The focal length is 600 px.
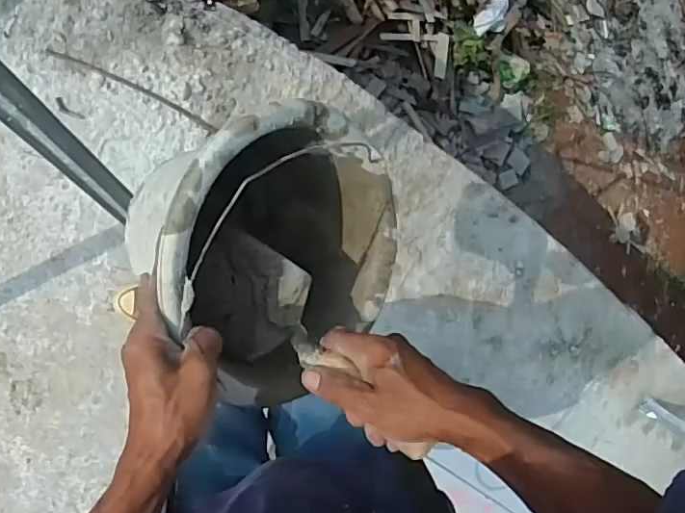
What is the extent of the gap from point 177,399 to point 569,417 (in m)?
1.563

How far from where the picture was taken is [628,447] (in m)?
1.758

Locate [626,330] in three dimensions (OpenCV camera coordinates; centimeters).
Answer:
(84.7, 18.0, 159.2)

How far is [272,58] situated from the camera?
1.227 meters

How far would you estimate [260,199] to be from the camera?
60.1cm

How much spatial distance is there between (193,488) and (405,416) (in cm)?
28.8

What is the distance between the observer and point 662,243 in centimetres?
791.9

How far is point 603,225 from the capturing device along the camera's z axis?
755.8cm

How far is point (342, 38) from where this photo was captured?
529.6 cm

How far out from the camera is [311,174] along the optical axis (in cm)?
57.6

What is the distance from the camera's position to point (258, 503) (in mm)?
519

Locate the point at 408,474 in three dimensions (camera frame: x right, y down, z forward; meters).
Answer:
(0.075, 0.218, 0.580)

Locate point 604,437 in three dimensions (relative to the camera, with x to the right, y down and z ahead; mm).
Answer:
(870, 524, 1712)

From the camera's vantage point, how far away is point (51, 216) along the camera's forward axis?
116.1cm
